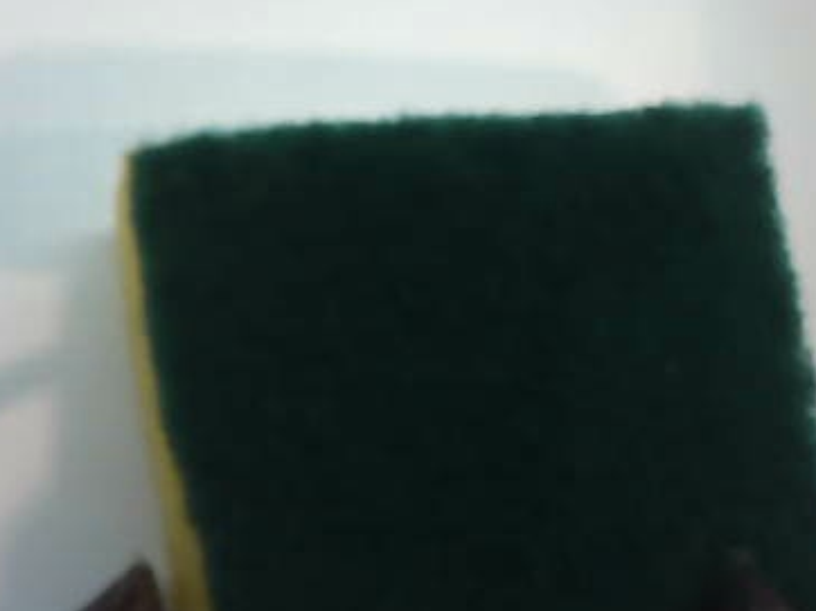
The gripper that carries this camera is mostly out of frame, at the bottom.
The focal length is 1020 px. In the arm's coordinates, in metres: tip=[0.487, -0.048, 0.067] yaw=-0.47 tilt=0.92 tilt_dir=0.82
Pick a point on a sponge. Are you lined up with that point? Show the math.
Sponge: pixel (488, 418)
Where the gripper would land if lowered straight down: (439, 604)
Offset right in the image ≈ 0.002 m
Offset up in the image ≈ 0.017 m
Image right, in the arm's axes = (cos(yaw), sin(yaw)) = (cos(-0.47), sin(-0.47)) = (0.892, -0.453)
Image up, in the arm's axes = (-sin(yaw), cos(yaw)) = (0.453, 0.892)
Move = offset right * image right + offset up * image up = 0.002 * (0.892, -0.453) + 0.017 * (0.453, 0.892) = (0.009, 0.014) m
Goal = tip + move = (0.487, -0.048) + (0.009, 0.014) = (0.496, -0.034) m
Length of the move = sqrt(0.009^2 + 0.014^2) = 0.017 m
Lined up (within 0.02 m)? 0.017 < 0.02, so yes
